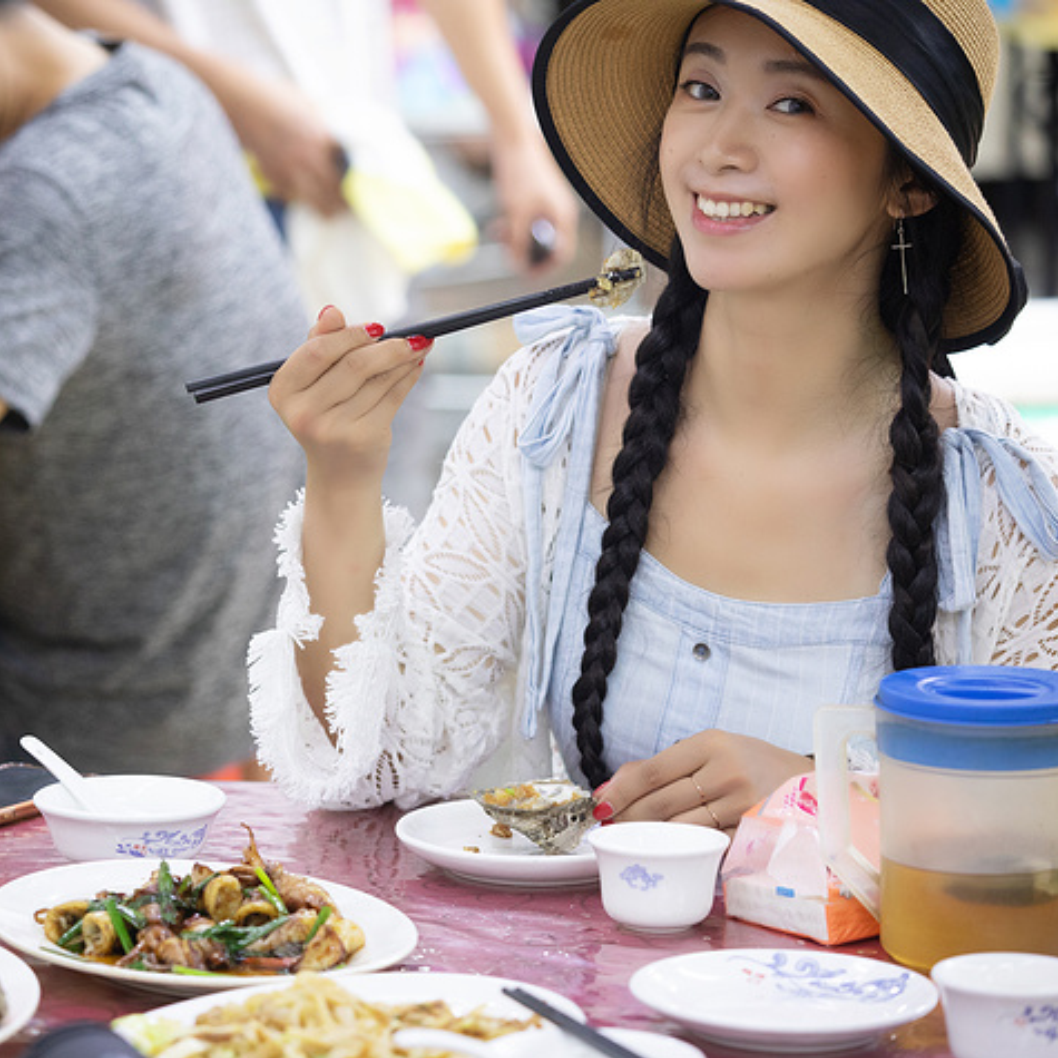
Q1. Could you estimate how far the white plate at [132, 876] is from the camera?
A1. 1.69 m.

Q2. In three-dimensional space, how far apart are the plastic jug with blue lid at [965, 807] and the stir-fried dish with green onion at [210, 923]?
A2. Best guess: 0.43 m.

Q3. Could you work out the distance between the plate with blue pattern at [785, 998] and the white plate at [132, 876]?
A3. 0.41 m or so.

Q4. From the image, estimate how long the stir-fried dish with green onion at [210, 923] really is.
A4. My estimate is 0.18 m.

